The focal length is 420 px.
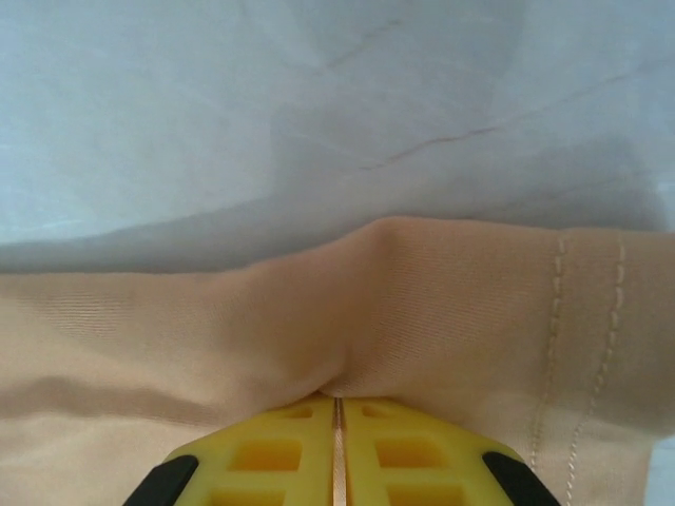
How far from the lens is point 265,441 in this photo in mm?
70

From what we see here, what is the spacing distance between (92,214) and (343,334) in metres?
0.051

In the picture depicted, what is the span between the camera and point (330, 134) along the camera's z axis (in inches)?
2.40

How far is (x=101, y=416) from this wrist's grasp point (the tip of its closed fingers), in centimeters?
5.6

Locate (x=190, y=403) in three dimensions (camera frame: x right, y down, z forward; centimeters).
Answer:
(-3.1, 3.2, 8.9)

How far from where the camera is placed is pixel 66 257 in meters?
0.081

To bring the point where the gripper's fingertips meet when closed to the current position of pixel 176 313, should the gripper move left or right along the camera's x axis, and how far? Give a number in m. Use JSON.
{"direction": "left", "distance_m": 0.031}

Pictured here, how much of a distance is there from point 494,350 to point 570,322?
1.3 cm

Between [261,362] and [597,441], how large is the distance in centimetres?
6.7

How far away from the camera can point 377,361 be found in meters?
0.077

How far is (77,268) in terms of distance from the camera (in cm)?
8.2

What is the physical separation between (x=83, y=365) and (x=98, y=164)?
0.046m

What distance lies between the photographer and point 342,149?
0.203ft

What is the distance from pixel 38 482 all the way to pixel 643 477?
152 mm

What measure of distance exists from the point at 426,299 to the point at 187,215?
4.4 cm

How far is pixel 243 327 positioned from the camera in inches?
3.05

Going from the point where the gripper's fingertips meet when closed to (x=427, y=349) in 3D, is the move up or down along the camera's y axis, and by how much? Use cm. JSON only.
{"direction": "up", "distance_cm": 1.8}

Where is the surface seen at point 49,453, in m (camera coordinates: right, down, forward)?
(-0.074, 0.052, 0.107)

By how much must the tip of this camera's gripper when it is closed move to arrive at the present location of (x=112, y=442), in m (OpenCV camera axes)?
(-0.056, 0.011, 0.008)

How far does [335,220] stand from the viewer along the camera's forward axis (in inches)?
2.69

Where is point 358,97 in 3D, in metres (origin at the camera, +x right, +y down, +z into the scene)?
(0.004, -0.022, 0.058)

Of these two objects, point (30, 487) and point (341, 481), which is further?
point (30, 487)

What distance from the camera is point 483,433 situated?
0.273ft

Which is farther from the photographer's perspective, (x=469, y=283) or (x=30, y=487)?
(x=30, y=487)

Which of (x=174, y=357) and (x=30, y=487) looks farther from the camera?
(x=30, y=487)
